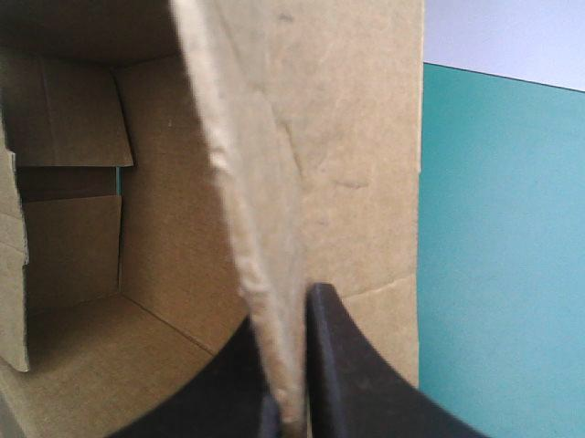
Would you say pixel 283,375 or pixel 483,151 is farther from the camera?

pixel 483,151

Would you say pixel 432,175 or pixel 168,417 is farther from the camera?

pixel 432,175

Would you say pixel 576,233 or pixel 456,161 is farther from the camera?

pixel 456,161

Need depth of pixel 516,253 from the camera. (Unit: cm) Leave out the unit.

39.8

